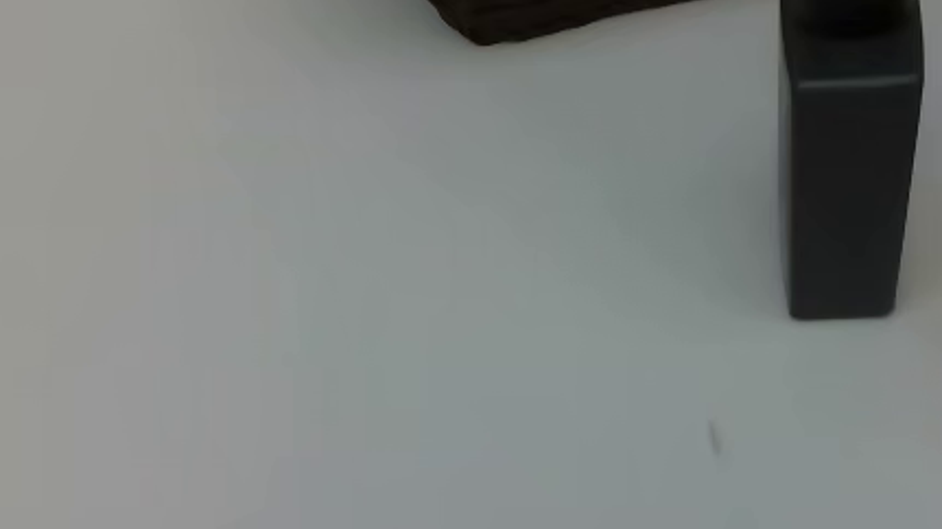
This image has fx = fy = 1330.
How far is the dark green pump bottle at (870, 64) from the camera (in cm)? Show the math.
Physical size ≈ 3.5 cm
Endpoints: (785, 64), (923, 64)
Size in pixels = 923 − 785 = 138 px
Distance from the camera = focal length × physical size / size in pixels = 1330 × 3.5 / 138 = 33.7 cm
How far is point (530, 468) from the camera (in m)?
0.406
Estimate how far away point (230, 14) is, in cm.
54.1
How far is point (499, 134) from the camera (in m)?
0.488
